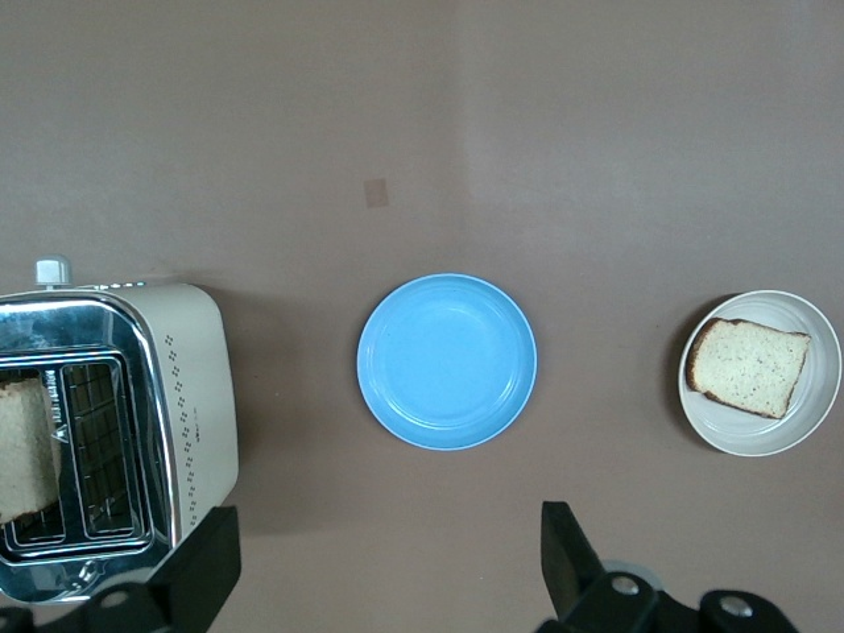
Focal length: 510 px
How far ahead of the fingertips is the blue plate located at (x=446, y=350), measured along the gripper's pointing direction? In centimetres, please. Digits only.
41.6
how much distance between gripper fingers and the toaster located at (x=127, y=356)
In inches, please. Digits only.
12.3
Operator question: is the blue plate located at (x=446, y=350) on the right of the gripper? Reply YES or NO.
YES
